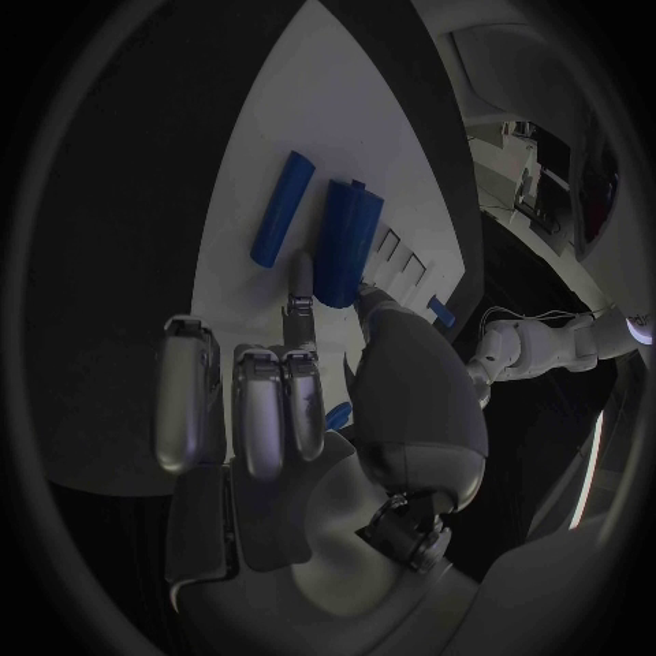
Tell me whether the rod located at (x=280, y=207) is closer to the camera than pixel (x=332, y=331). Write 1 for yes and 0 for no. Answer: 1
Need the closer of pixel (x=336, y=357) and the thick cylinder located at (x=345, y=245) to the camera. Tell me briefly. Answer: Closer: the thick cylinder located at (x=345, y=245)
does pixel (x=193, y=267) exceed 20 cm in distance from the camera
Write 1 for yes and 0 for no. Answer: 0
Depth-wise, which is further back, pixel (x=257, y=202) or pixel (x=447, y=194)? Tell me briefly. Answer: Pixel (x=447, y=194) is further.
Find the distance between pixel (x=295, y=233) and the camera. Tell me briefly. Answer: 11 cm, roughly.
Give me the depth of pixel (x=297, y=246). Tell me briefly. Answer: 11 cm, roughly.
